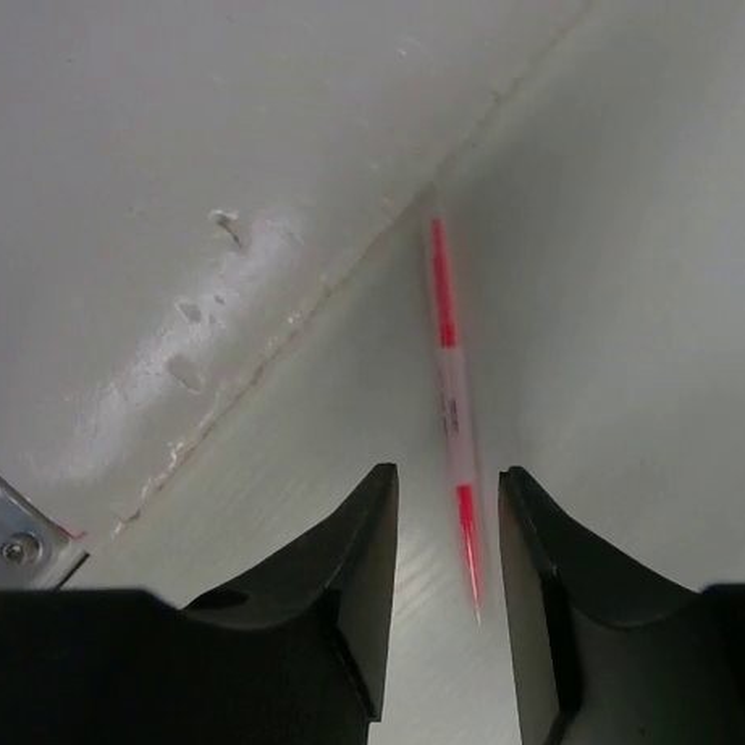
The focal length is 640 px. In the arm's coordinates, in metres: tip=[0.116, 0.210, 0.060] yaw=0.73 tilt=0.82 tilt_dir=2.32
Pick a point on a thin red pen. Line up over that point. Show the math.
Thin red pen: at (448, 349)
Where the gripper would land: (453, 449)
Gap right in the picture ≈ -0.002 m
Gap up in the picture ≈ 0.035 m
Picture right, in the arm's axes = (cos(yaw), sin(yaw)) = (cos(0.73), sin(0.73)) = (0.745, 0.667)
Picture up, in the arm's axes = (-sin(yaw), cos(yaw)) = (-0.667, 0.745)
Move = gap right × picture right + gap up × picture up = -0.002 × (0.745, 0.667) + 0.035 × (-0.667, 0.745) = (-0.025, 0.025) m
Goal = tip + move = (0.116, 0.210) + (-0.025, 0.025) = (0.091, 0.235) m
Distance to move = √((-0.025)² + 0.025²) = 0.035 m
Lined up already (within 0.02 m)? 0.035 ≥ 0.02, so no
